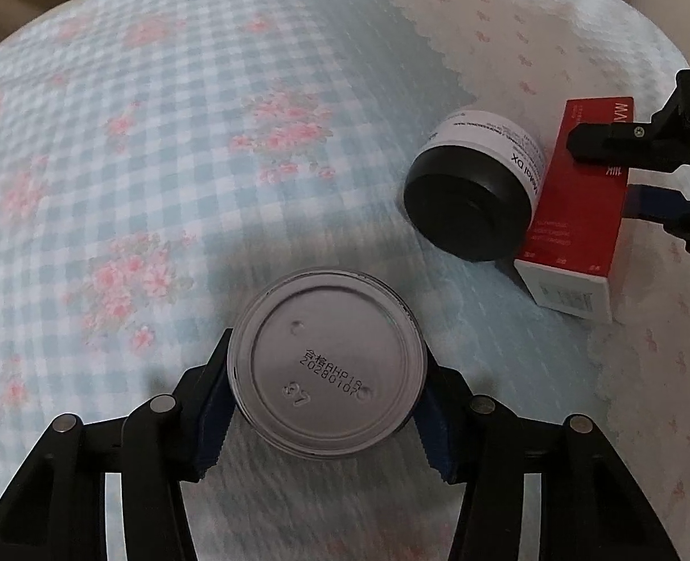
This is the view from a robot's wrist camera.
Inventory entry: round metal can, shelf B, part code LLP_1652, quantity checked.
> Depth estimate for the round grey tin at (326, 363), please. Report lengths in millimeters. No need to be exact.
93 millimeters
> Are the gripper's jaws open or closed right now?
The jaws are spread apart, with a round metal-looking can between them.
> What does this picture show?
A black gripper has a round grey can between its jaws above a floral checked cloth, with a black-lidded jar and a red box nearby.
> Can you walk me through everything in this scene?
A black two-jawed gripper reaches in from the bottom, with a round silvery-grey can or tin between its fingers. Behind it, a white jar with a black lid lies on its side next to a red and white box, and part of another black device juts in from the right. Everything rests on a pale blue and white checked fabric with pink flowers.
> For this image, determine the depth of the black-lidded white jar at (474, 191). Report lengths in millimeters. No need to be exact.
117 millimeters
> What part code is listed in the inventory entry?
LLP_1652
